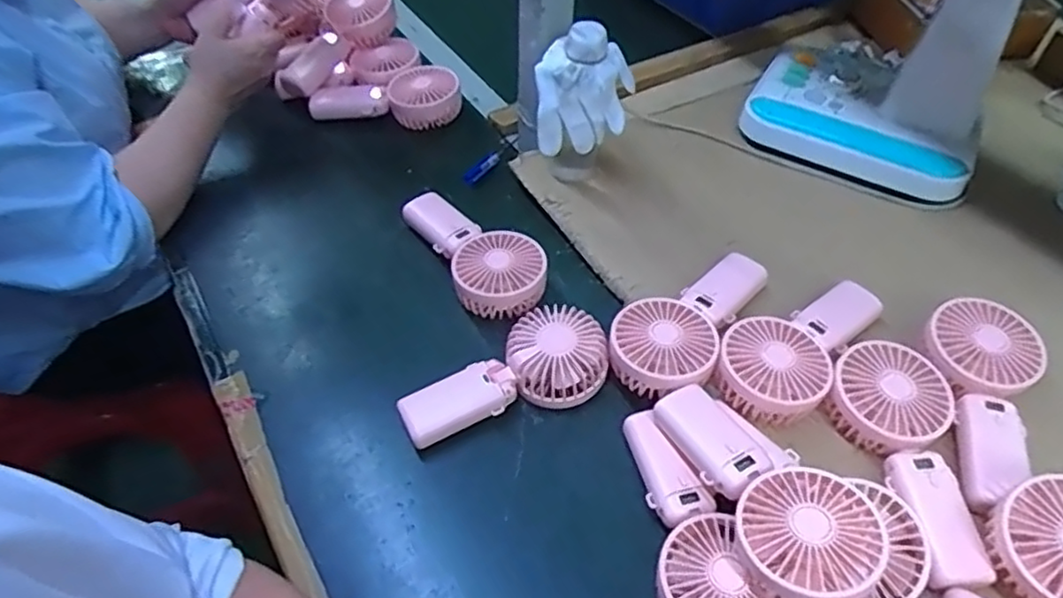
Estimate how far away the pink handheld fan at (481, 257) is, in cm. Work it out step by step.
Opposite edges: (401, 213), (546, 282)
Real size ≈ 16.3 cm
Size in the image = √((546 - 401)² + (282 - 213)²) = 161 px
Focal length ≈ 660 px
Distance = focal length × real size / size in the image = 660 × 16.3 / 161 = 66.8 cm
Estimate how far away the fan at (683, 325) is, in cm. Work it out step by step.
Opposite edges: (609, 359), (767, 280)
Real size ≈ 16.0 cm
Size in the image = √((767 - 609)² + (359 - 280)²) = 177 px
Distance = focal length × real size / size in the image = 660 × 16.0 / 177 = 59.7 cm
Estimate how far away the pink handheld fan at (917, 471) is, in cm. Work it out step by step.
Opposite edges: (853, 345), (995, 580)
Real size ≈ 21.0 cm
Size in the image = √((995 - 853)² + (580 - 345)²) = 275 px
Distance = focal length × real size / size in the image = 660 × 21.0 / 275 = 50.4 cm
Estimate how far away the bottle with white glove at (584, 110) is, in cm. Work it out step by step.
Opposite edges: (580, 20), (586, 179)
Real size ≈ 16.3 cm
Size in the image = √((586 - 580)² + (179 - 20)²) = 159 px
Distance = focal length × real size / size in the image = 660 × 16.3 / 159 = 67.7 cm
